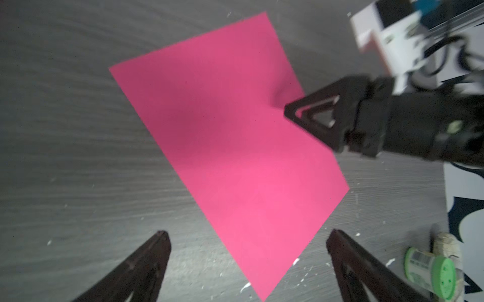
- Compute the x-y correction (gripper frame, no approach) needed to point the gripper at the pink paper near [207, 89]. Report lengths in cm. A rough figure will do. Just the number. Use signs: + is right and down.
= -5, -5
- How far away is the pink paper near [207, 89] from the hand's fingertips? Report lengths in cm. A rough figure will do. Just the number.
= 16
